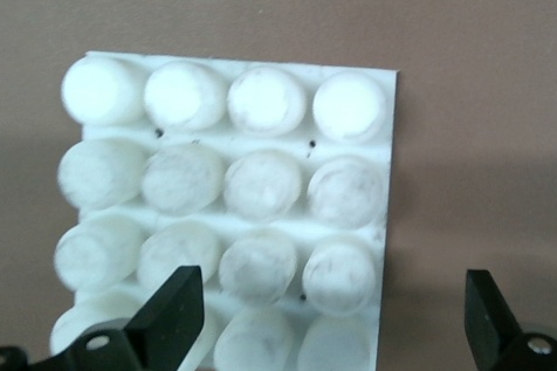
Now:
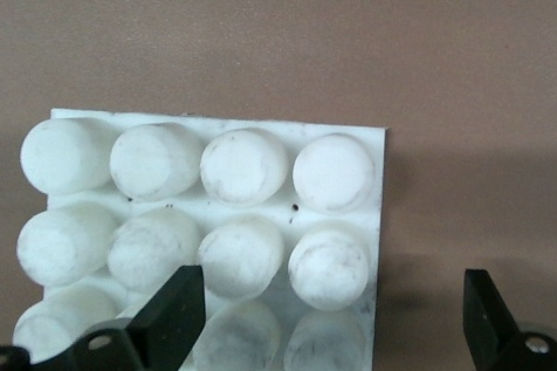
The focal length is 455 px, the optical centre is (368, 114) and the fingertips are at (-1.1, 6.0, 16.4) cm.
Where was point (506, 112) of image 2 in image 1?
[508, 57]
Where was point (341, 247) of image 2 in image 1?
[356, 172]
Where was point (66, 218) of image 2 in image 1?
[103, 147]
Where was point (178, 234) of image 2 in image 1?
[206, 163]
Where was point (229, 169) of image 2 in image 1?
[255, 100]
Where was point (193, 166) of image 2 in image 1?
[221, 101]
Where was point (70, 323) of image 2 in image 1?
[108, 242]
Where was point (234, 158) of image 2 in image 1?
[260, 90]
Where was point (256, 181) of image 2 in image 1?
[280, 111]
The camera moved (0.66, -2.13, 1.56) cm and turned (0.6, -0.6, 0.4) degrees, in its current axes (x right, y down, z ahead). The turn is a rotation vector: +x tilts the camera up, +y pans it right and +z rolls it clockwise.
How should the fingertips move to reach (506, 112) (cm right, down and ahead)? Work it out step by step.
In image 1: (508, 57)
Lens distortion: small
With the camera's turn undone = (508, 57) rotated by (-0.6, 0.6, -0.4) degrees = (513, 61)
Disparity in y = 61 − 112 = -51 px
Pixels from centre = 61 − 114 = -53 px
Depth = (focal length × move down − pixels from centre × move ahead) ÷ disparity = (455 × (-2.13) − (-53) × 1.56) ÷ (-51) = (-969.15 − (-82.68)) ÷ (-51) = -886.47 ÷ (-51) = 17.4 cm
Right of the camera = (x − centre x) × depth ÷ focal length = (506 − 368) × 17.4 ÷ 455 = 5.3 cm
Down from the camera = (y − centre y) × depth ÷ focal length = (112 − 114) × 17.4 ÷ 455 = -0.1 cm
Offset = (right, down, depth) − fingertips = (5.3, -0.1, 17.4) − (-1.1, 6.0, 16.4) = (6.4, -6.1, 1.0) cm
Would closing now pinch that exact spot? no
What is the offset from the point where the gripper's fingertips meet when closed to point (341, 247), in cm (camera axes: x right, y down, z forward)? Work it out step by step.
In image 1: (356, 172)
Lens distortion: small
With the camera's turn undone = (356, 172) rotated by (-0.6, 0.6, -0.4) degrees = (361, 177)
Disparity in y = 177 − 247 = -70 px
Pixels from centre = 177 − 114 = 63 px
Depth = (focal length × move down − pixels from centre × move ahead) ÷ disparity = (455 × (-2.13) − 63 × 1.56) ÷ (-70) = (-969.15 − 98.28) ÷ (-70) = -1067.43 ÷ (-70) = 15.2 cm
Right of the camera = (x − centre x) × depth ÷ focal length = (341 − 368) × 15.2 ÷ 455 = -0.9 cm
Down from the camera = (y − centre y) × depth ÷ focal length = (247 − 114) × 15.2 ÷ 455 = 4.4 cm
Offset = (right, down, depth) − fingertips = (-0.9, 4.4, 15.2) − (-1.1, 6.0, 16.4) = (0.2, -1.6, -1.2) cm
Would closing now pinch that exact spot? maybe
